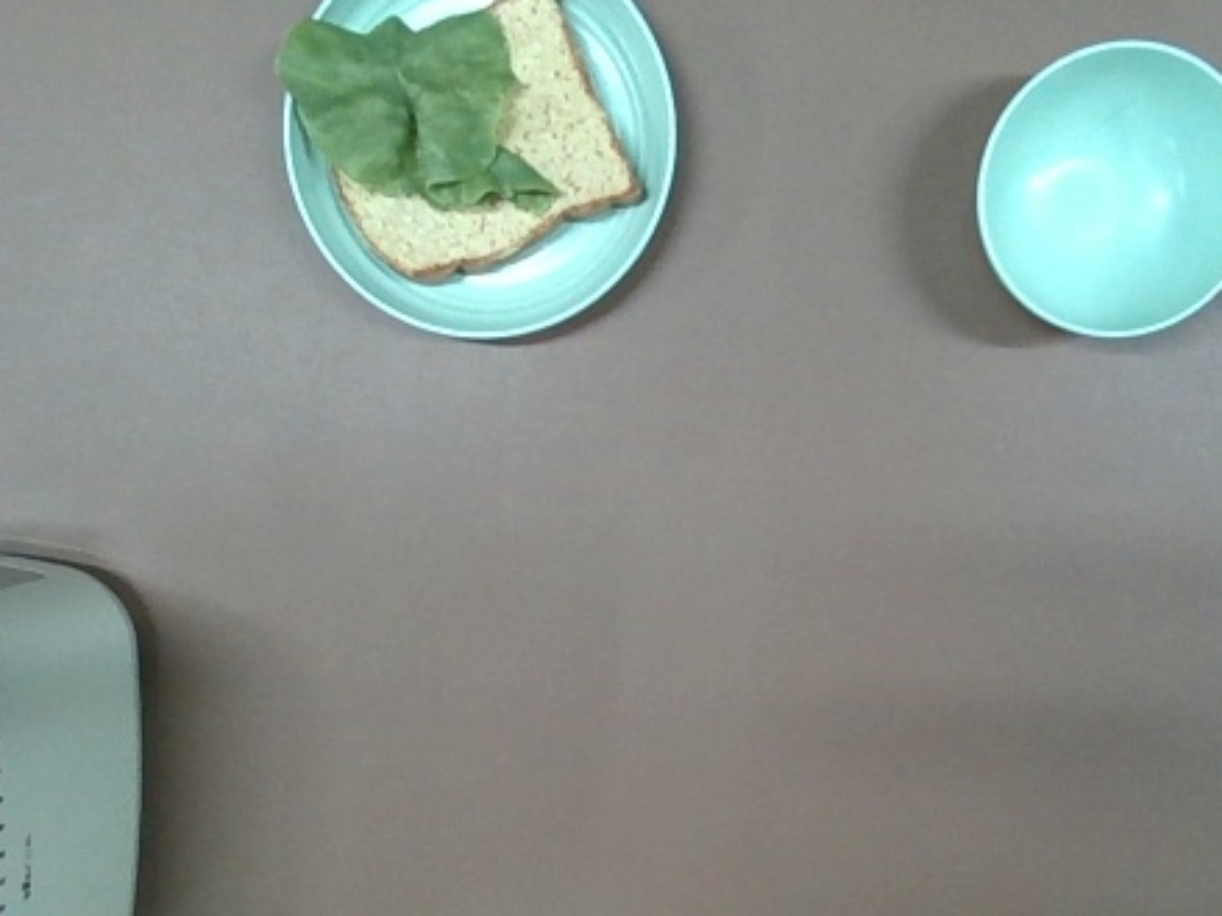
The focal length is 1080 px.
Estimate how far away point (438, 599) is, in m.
0.60
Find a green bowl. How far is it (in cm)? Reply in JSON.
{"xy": [1125, 160], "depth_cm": 54.4}
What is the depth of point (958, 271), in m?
0.57
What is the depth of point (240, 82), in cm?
56.1
